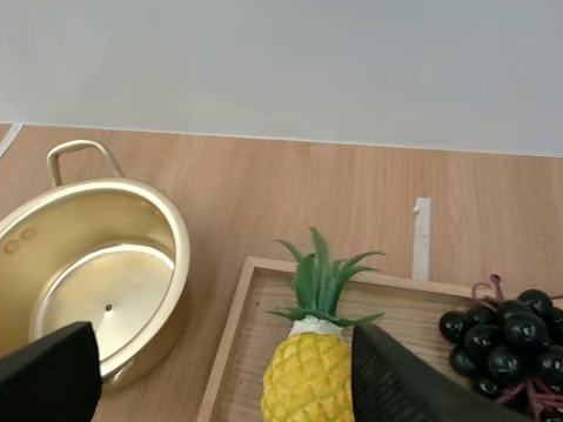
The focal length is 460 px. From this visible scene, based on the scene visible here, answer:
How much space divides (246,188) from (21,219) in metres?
0.184

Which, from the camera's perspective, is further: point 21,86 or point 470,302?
point 21,86

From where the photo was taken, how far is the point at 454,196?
0.384 m

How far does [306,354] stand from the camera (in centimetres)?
25.5

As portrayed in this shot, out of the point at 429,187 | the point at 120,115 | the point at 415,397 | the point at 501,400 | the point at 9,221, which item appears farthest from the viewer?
the point at 120,115

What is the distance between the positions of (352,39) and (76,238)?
0.882 feet

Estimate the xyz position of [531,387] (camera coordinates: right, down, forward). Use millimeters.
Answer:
(137, 97, 247)

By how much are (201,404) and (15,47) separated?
1.207ft

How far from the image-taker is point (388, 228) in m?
0.374

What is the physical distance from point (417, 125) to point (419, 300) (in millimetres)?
161

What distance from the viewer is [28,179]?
0.462 m

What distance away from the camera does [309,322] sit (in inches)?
10.89

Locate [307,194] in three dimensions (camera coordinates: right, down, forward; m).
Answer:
(0.023, -0.014, 0.406)

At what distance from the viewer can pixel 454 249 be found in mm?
355

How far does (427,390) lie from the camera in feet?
0.253

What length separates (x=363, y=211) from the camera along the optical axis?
0.388 m

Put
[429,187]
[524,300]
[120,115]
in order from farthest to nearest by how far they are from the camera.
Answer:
1. [120,115]
2. [429,187]
3. [524,300]

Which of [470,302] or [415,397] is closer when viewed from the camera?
[415,397]

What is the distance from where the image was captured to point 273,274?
343 millimetres

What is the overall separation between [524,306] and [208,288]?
222mm

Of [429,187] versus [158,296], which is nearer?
[158,296]

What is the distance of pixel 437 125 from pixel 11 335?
14.92 inches

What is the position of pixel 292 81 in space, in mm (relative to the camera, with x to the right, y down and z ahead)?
(9, -110, 391)
